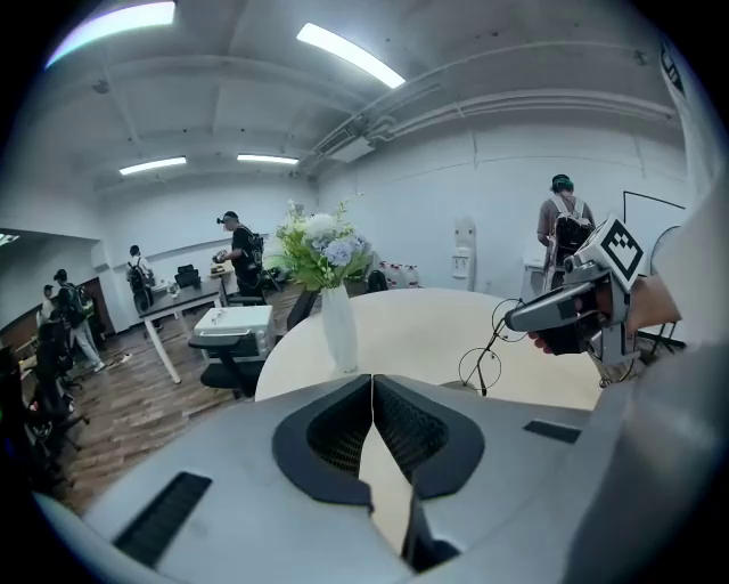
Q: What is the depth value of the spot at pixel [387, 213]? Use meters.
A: The camera is 3.066 m from the spot at pixel [387, 213].
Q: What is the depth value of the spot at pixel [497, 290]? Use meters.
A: The camera is 2.108 m from the spot at pixel [497, 290].
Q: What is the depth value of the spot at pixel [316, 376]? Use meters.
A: The camera is 0.381 m from the spot at pixel [316, 376].
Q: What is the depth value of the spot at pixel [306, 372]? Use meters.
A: The camera is 0.396 m from the spot at pixel [306, 372].
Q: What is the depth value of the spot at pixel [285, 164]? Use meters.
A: The camera is 3.335 m from the spot at pixel [285, 164].
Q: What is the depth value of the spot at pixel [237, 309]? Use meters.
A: The camera is 0.928 m from the spot at pixel [237, 309].
